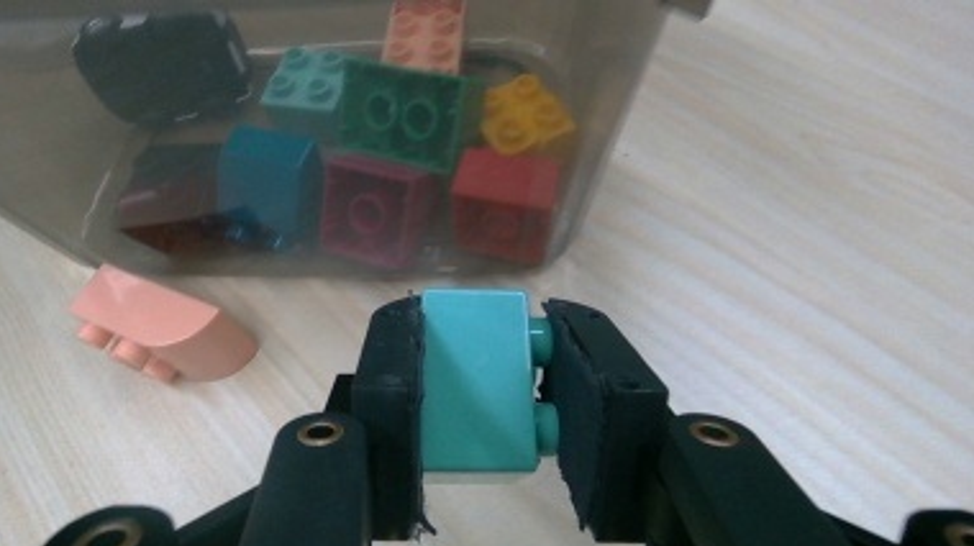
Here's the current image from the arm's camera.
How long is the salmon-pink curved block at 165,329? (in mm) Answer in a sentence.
The real-world length of the salmon-pink curved block at 165,329 comes to approximately 55 mm.
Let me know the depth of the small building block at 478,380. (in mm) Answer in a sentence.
In camera coordinates, the small building block at 478,380 has a depth of 94 mm.
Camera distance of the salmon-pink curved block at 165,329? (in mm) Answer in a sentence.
The depth of the salmon-pink curved block at 165,329 is 167 mm.
